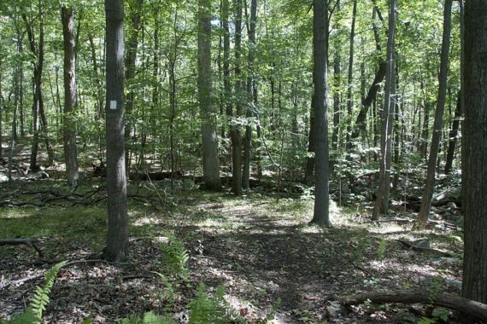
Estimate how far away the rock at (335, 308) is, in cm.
469.9
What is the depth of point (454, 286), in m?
5.691
